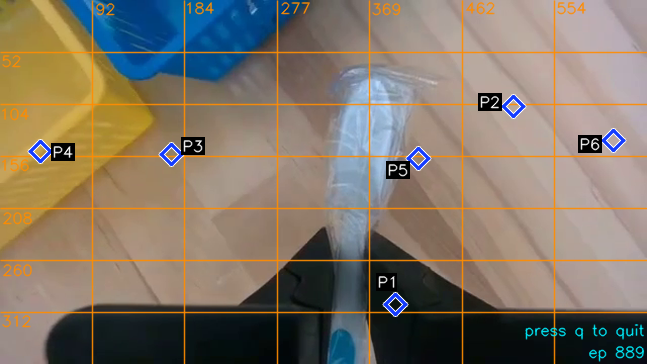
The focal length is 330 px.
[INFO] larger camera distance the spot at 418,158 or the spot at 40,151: spot at 418,158
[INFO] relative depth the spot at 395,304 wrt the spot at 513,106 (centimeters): -8.7
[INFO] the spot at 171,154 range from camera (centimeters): 16.4
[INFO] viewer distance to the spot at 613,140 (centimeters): 15.4
